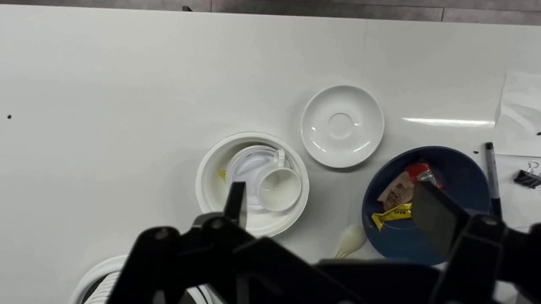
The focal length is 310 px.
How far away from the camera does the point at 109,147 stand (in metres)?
0.469

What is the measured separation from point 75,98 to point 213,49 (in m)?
0.215

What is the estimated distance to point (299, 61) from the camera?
44.6 centimetres

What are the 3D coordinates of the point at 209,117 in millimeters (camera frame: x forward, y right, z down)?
(461, -92, -54)

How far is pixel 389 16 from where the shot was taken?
4.277 feet

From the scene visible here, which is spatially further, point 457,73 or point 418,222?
point 457,73

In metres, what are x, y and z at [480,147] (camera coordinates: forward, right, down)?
(0.466, 0.314, -0.009)

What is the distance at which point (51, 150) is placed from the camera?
470 mm

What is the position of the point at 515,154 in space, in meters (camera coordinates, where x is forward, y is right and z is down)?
(0.466, 0.367, 0.001)

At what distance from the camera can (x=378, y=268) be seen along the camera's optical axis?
0.094m

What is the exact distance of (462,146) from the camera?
46.7cm

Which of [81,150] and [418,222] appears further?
[81,150]

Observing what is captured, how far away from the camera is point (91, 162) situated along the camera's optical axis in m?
0.474

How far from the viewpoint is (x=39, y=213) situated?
0.487m

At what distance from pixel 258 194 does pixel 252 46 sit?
0.210 meters

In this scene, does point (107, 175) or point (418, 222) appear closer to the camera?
point (418, 222)

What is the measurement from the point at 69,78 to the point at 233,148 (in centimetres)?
25.9

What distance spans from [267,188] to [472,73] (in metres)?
0.340

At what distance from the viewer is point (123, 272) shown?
9.1cm

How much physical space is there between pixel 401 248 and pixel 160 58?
0.449 meters

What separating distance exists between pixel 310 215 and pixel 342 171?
0.088m
